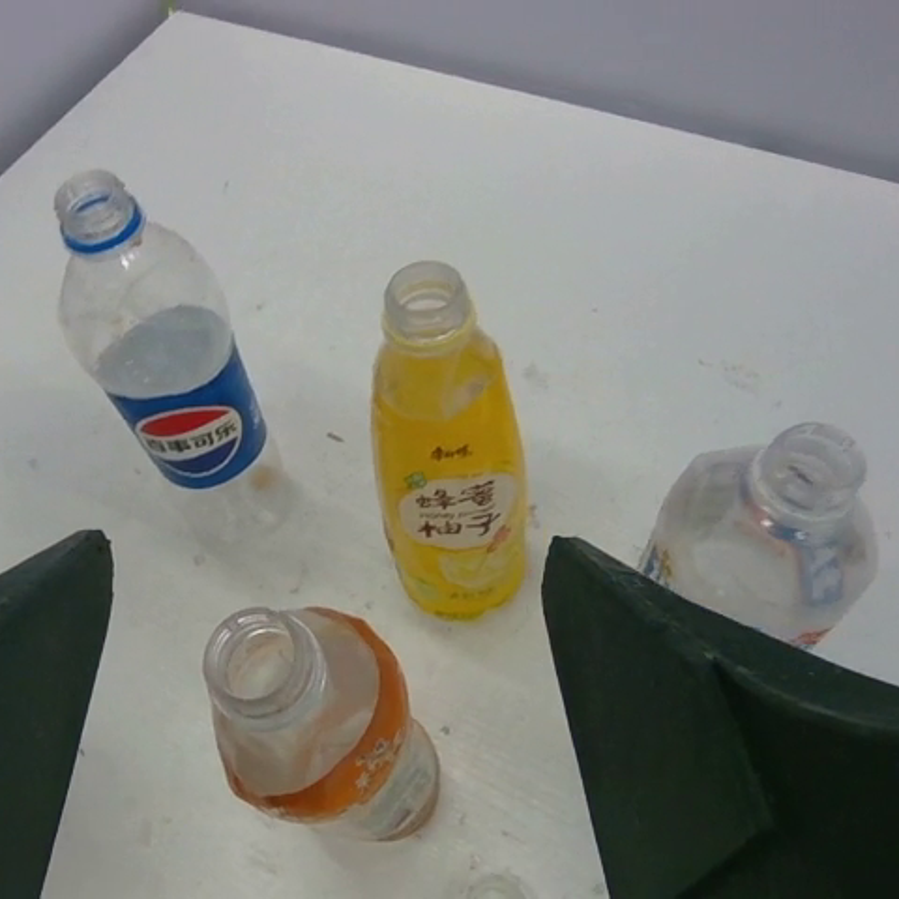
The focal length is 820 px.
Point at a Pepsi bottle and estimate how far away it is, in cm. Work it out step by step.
Pixel: (147, 328)
Endpoints: (101, 385), (229, 327)
Size in pixels = √((229 − 101)² + (385 − 327)²) = 141 px
True size ≈ 6.0 cm
Depth = focal length × true size / size in pixels = 820 × 6.0 / 141 = 34.9 cm
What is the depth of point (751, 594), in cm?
27.0
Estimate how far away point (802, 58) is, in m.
0.53
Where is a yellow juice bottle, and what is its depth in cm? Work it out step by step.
Pixel: (444, 429)
Endpoints: (375, 449), (518, 430)
Size in pixels = √((518 − 375)² + (449 − 430)²) = 144 px
True size ≈ 5.7 cm
Depth = focal length × true size / size in pixels = 820 × 5.7 / 144 = 32.5 cm
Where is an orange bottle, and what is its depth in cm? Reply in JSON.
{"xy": [328, 753], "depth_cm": 22.4}
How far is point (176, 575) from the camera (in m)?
0.46
